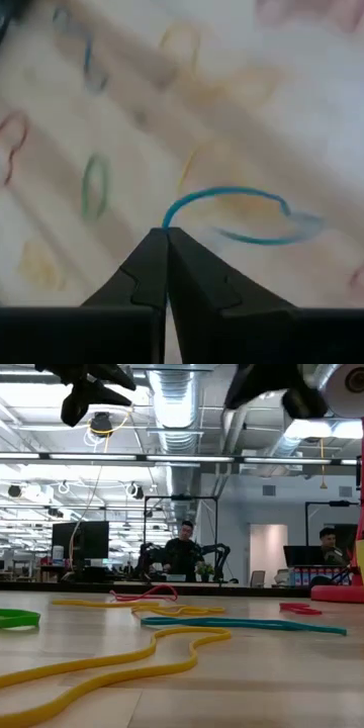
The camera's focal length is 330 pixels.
camera range to the spot at (264, 216) - 12.4 inches
depth of the spot at (33, 85) - 17.1 inches
depth reading for the spot at (266, 280) - 12.2 inches
the spot at (90, 69) range from camera - 15.8 inches
camera range to the spot at (352, 287) - 11.2 inches
sensor-to-spot at (35, 270) distance - 16.1 inches
depth to the spot at (71, 61) - 16.3 inches
